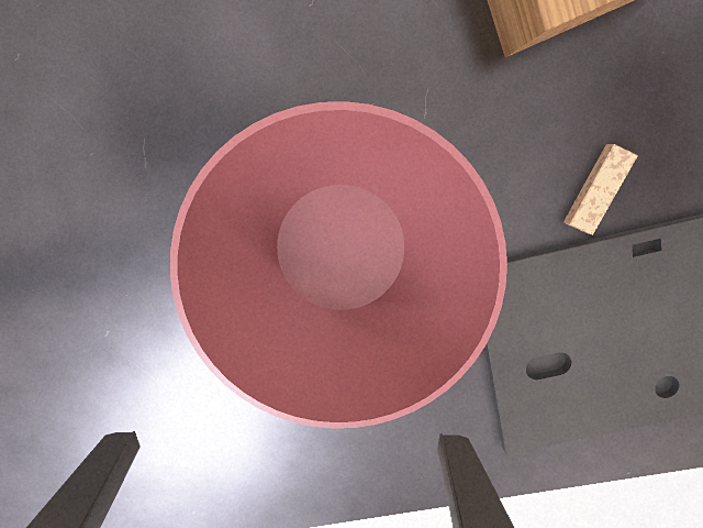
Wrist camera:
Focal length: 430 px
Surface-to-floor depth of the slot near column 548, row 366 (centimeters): 0.9
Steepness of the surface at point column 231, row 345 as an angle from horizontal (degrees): 71
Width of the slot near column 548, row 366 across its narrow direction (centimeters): 1.9
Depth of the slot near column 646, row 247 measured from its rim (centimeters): 0.8
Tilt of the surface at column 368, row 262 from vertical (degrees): 90
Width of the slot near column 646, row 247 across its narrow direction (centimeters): 0.9
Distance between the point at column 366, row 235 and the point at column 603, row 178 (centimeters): 17.0
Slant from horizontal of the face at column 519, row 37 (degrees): 90
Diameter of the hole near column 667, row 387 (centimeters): 1.9
